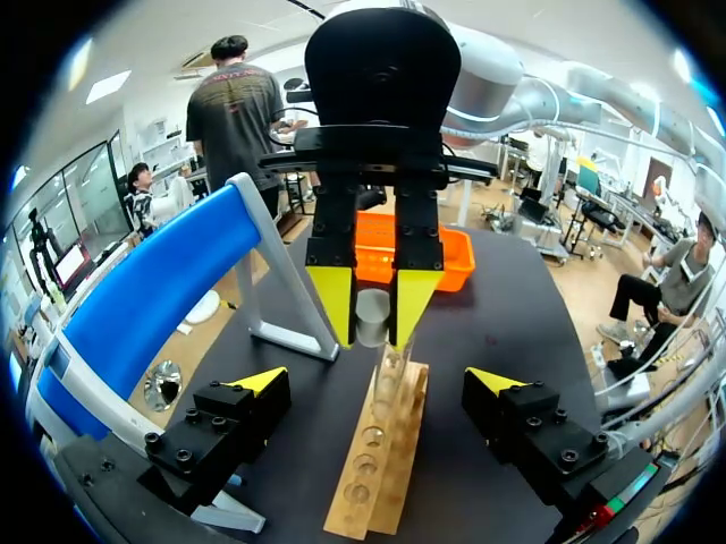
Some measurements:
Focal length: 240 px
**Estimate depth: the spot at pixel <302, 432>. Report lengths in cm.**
26 centimetres from the camera.

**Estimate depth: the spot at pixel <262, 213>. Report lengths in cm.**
It's 22 centimetres away.

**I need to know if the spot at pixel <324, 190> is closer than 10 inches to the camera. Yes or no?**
Yes

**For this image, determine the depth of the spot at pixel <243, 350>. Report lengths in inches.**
Maybe 14 inches.

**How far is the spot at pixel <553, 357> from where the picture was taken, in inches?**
13 inches from the camera.

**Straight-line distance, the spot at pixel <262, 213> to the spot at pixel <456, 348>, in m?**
Straight line: 0.34 metres.

